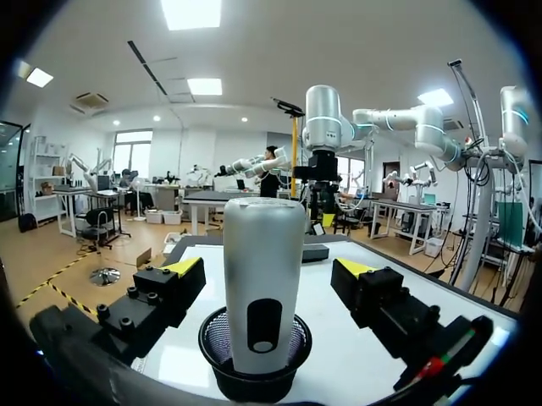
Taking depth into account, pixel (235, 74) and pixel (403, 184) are 369.3 cm apart.
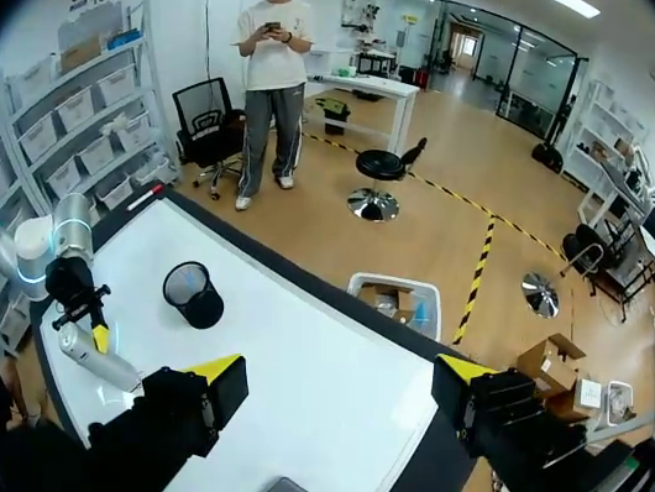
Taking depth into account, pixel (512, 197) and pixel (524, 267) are 97.8 cm apart.
